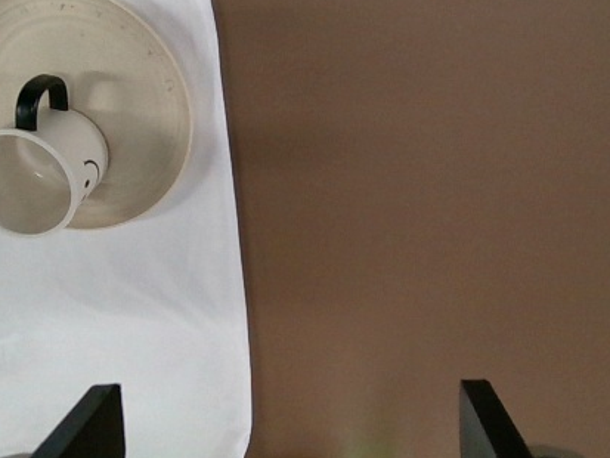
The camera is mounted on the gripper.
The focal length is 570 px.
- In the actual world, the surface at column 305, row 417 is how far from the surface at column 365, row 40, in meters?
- About 0.427m.
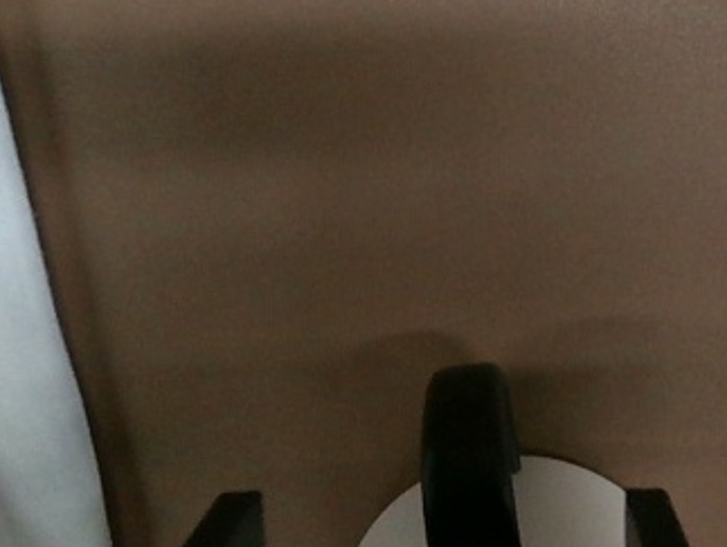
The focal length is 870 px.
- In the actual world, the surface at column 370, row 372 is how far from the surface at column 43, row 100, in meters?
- About 0.101m.
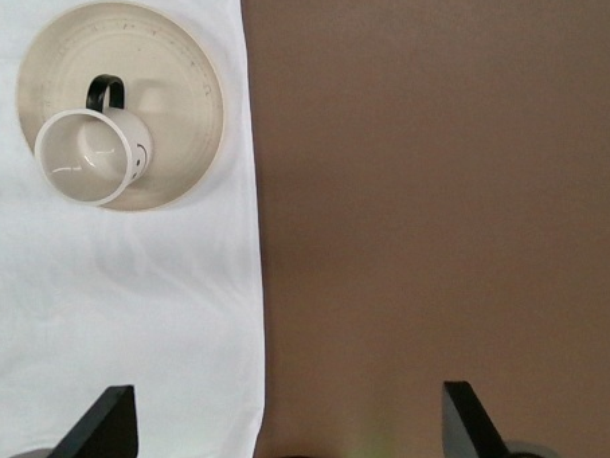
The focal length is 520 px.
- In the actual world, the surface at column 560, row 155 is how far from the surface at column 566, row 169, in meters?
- About 0.019m.
